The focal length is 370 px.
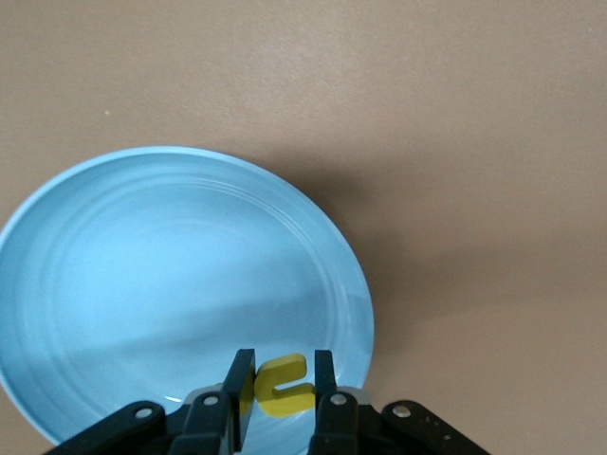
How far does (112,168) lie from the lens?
0.174 metres

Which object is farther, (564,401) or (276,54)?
(564,401)

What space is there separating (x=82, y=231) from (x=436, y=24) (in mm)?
209

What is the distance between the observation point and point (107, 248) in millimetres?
196

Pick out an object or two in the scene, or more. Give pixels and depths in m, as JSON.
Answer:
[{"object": "yellow letter", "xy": [279, 379], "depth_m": 0.141}]

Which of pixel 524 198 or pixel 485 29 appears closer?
pixel 485 29

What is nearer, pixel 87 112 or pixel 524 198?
pixel 87 112

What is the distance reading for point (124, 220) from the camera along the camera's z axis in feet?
0.631

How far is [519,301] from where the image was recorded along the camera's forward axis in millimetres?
220

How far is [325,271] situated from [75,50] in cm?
16.5

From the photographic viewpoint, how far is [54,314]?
200 millimetres

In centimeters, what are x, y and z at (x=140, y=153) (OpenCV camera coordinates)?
(-7.5, -3.6, 16.6)

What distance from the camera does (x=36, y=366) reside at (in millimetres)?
199

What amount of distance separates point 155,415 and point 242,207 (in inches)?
4.26

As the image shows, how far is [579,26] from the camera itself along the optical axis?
0.598 ft

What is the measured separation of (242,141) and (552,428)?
0.272 metres

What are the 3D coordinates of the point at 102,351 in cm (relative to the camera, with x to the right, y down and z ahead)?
(-11.7, 6.9, 21.0)

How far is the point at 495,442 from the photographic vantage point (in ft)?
0.804
